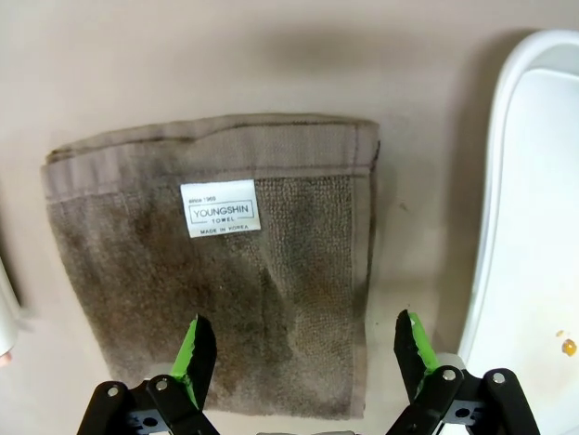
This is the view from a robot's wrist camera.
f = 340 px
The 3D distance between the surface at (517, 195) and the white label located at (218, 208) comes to 13.9 cm.
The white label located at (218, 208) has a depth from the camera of 13.8 cm.
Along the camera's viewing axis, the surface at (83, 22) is 12.4 cm out.
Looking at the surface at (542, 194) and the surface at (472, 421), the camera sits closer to the surface at (472, 421).
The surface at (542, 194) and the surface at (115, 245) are 21.3 cm apart.
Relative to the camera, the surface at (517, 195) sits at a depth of 13.7 cm.
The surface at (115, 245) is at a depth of 14.9 cm.
